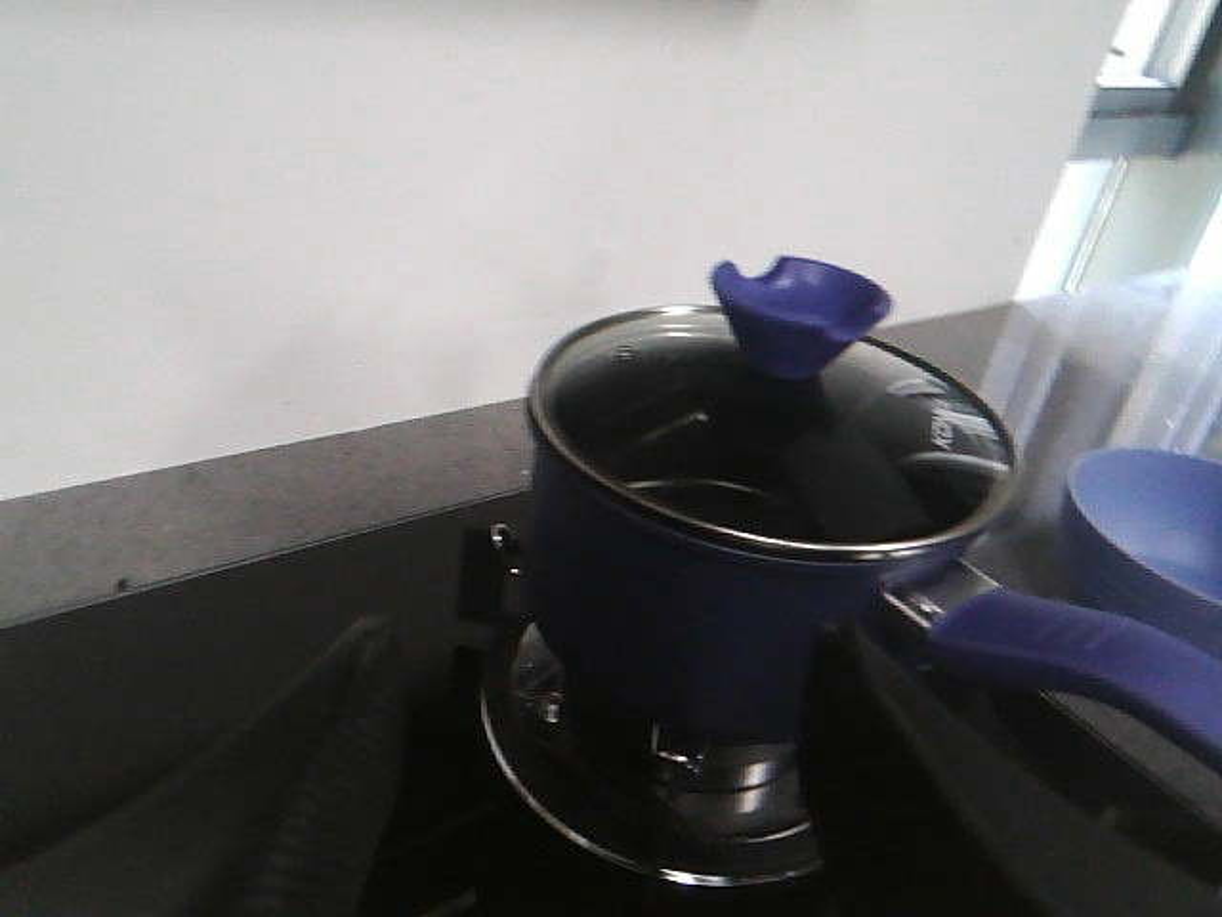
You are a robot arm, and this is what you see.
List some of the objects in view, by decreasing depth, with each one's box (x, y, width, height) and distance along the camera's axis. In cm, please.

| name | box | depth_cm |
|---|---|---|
| blue bowl | [1062, 449, 160, 208] | 51.7 |
| blue bowl | [712, 256, 180, 124] | 28.5 |
| dark blue saucepan | [525, 258, 697, 497] | 27.1 |

